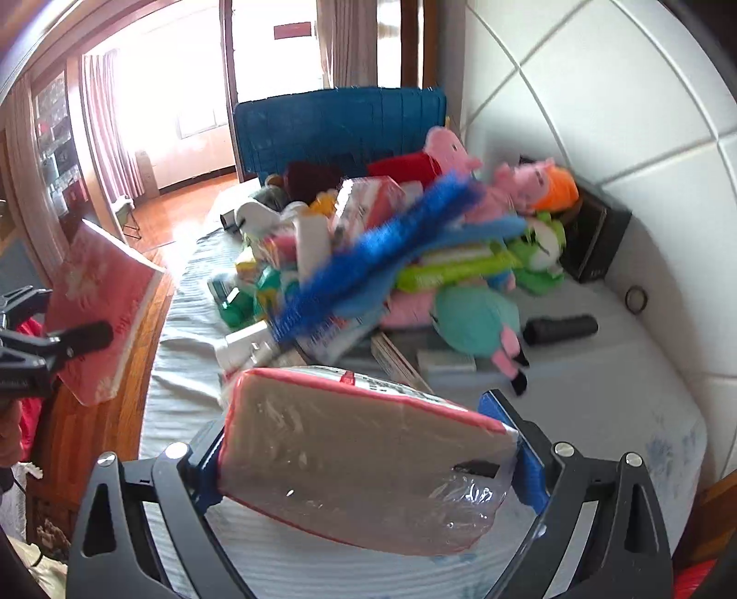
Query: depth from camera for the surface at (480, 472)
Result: 7.1cm
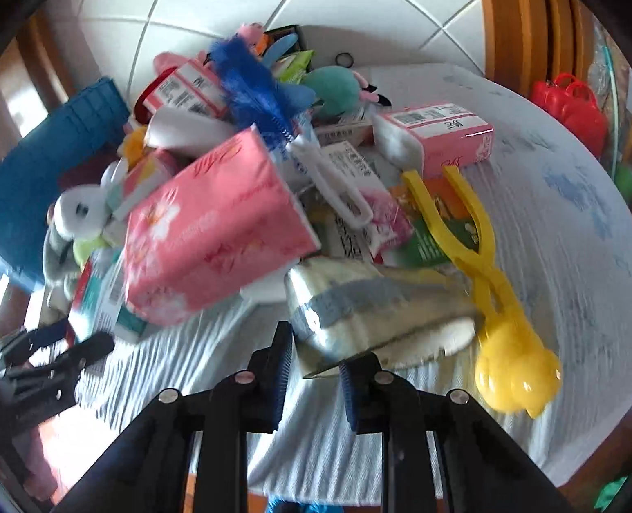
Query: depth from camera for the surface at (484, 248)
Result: 14.6cm
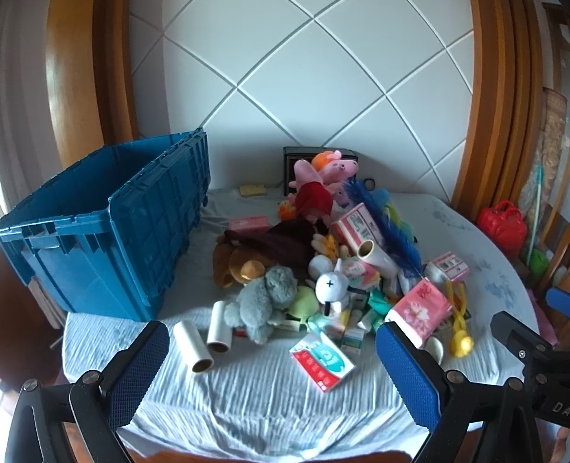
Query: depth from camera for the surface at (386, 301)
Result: 47.1cm
